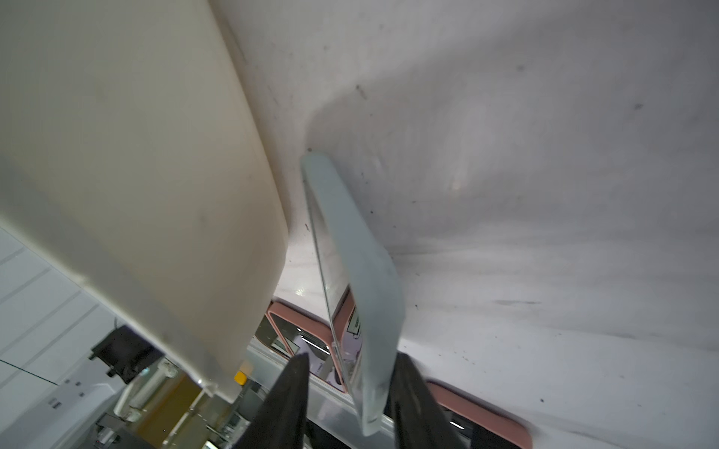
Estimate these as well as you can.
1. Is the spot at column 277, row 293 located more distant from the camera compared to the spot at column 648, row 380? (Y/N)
Y
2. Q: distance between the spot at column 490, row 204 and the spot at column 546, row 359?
~8.5 cm
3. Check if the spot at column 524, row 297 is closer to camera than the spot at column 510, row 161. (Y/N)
N
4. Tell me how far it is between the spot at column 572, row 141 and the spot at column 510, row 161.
~1.3 cm
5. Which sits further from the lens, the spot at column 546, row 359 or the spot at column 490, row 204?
the spot at column 546, row 359
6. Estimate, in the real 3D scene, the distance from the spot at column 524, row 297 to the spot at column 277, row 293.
~19.6 cm
